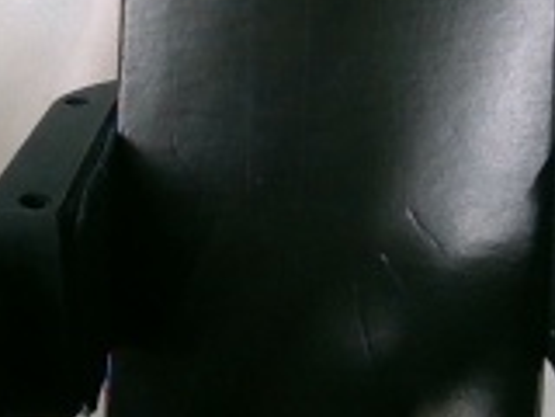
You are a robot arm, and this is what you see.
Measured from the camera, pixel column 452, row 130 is 9 cm away.
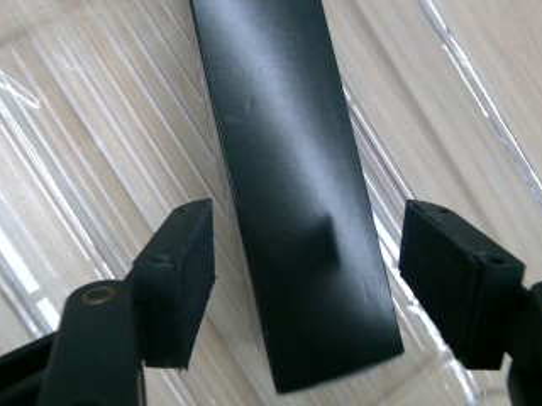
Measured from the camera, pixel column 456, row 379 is 20 cm away.
